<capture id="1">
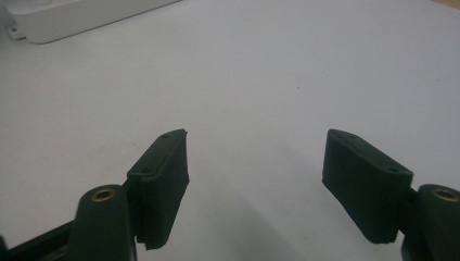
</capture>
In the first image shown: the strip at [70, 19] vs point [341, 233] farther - The strip at [70, 19].
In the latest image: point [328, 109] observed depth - 7.6 inches.
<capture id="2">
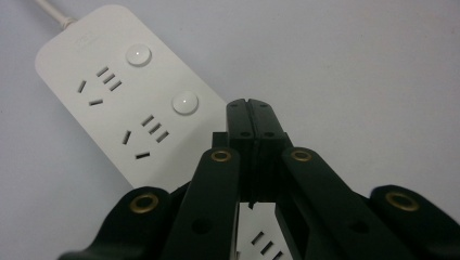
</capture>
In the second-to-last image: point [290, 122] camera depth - 7.2 inches.
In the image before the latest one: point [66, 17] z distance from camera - 9.8 inches.
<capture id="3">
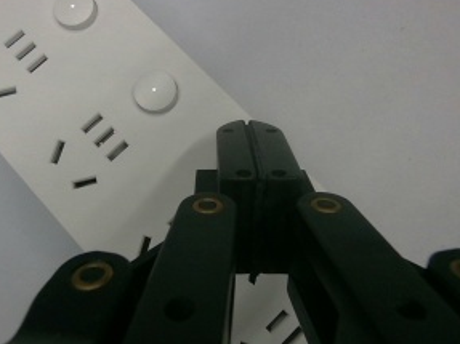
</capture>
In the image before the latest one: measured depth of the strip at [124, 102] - 5.3 inches.
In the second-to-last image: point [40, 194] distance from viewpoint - 5.9 inches.
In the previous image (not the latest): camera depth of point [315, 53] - 7.2 inches.
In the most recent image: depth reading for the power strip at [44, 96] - 4.5 inches.
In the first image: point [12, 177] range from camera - 5.9 inches.
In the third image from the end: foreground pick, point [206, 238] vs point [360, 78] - Point [206, 238].
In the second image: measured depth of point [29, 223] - 5.7 inches.
